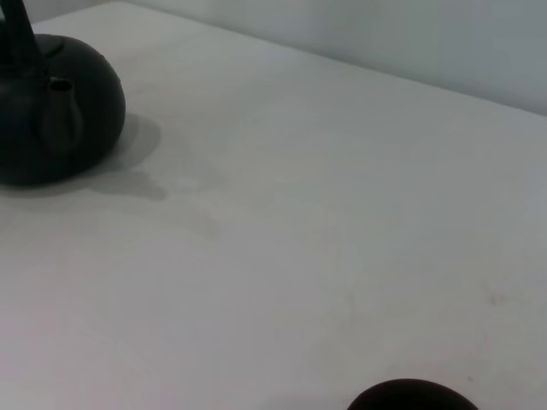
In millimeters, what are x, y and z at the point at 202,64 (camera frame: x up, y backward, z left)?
(151, -552, 81)

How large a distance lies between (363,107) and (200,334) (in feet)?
0.834

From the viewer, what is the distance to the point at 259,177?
36.3 cm

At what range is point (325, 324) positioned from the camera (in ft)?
0.826

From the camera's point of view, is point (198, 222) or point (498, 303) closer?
point (498, 303)

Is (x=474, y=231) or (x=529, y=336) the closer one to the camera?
(x=529, y=336)

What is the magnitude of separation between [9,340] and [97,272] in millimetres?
56

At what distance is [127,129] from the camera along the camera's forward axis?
0.447 m

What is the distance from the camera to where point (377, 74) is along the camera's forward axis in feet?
1.583

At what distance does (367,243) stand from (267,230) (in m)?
0.061

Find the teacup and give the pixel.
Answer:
(412, 395)

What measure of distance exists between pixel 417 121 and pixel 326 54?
170 mm

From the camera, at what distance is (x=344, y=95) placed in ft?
1.491

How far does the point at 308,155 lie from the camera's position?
38.1cm

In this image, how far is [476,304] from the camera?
0.252m

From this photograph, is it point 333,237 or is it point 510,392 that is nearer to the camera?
point 510,392

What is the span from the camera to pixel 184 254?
305 millimetres

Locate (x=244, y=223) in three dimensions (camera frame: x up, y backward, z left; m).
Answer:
(-0.011, -0.322, 0.021)
